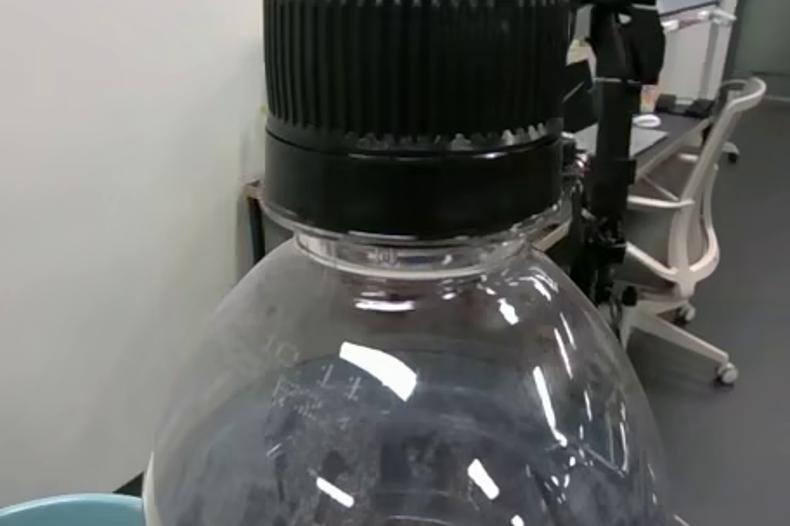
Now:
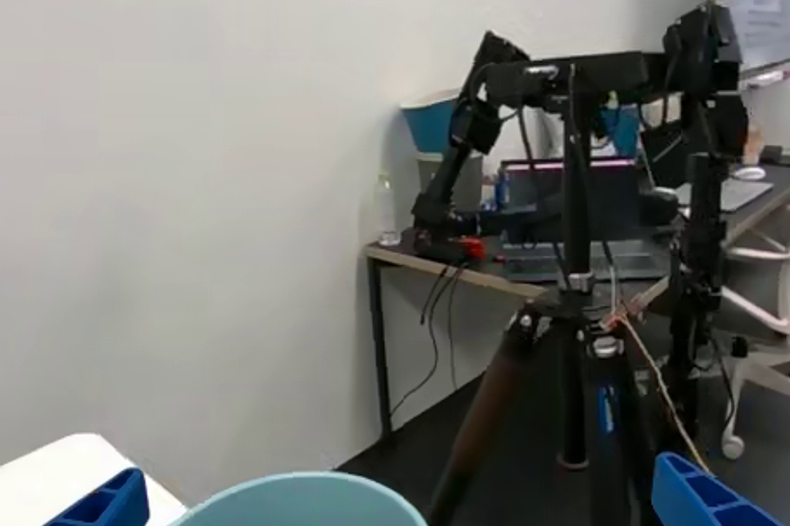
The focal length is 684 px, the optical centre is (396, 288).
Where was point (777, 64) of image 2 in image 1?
[673, 13]
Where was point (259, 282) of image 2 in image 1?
[122, 224]
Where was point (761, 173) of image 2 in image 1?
[656, 121]
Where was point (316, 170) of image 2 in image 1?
[188, 98]
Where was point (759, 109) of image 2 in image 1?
hidden
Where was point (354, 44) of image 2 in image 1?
out of view
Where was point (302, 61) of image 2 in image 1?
out of view
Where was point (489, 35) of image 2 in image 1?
out of view
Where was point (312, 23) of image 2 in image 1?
out of view
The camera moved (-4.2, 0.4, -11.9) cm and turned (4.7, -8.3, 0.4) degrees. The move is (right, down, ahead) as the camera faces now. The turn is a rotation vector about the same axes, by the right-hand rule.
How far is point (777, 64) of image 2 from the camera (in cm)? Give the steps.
Same point in image 1: (673, 13)
Lens distortion: small
Corrected for the turn = (673, 13) rotated by (-4.7, 8.3, -0.4) degrees = (784, 57)
Disparity in x = 784 - 777 = 7 px, too small to triangulate
Depth ≈ 341.9 cm
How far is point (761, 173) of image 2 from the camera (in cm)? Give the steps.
Same point in image 1: (656, 121)
Lens distortion: small
Corrected for the turn = (656, 121) rotated by (-4.7, 8.3, -0.4) degrees = (770, 168)
Disparity in x = 770 - 761 = 9 px, too small to triangulate
Depth ≈ 235.2 cm
